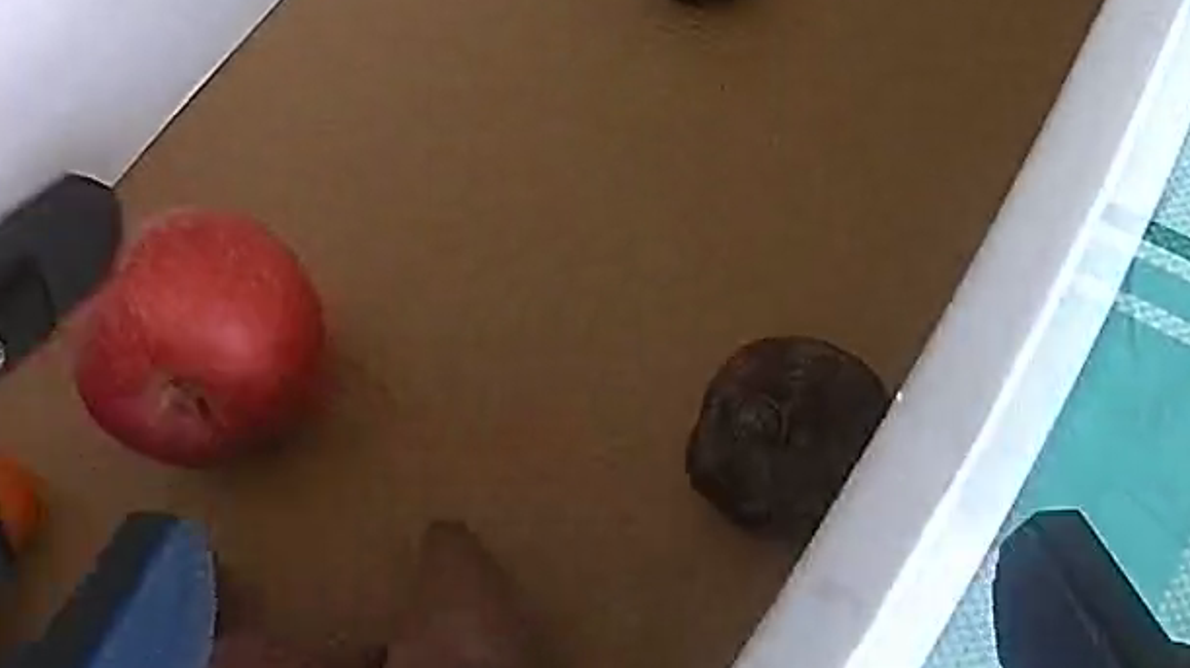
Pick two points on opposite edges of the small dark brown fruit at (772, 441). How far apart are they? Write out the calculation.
Real size ≈ 4.4 cm
Endpoints: (727, 518), (831, 344)
Apparent size = √((831 - 727)² + (518 - 344)²) = 203 px
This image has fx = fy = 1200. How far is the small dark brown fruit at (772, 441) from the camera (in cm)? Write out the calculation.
Depth = focal length · real size / apparent size = 1200 · 4.4 / 203 = 26.0 cm
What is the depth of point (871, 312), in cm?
29.4
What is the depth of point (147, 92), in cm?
37.9
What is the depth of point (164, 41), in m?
0.38
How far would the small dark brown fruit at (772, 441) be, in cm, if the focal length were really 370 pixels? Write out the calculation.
Depth = focal length · real size / apparent size = 370 · 4.4 / 203 = 8.0 cm
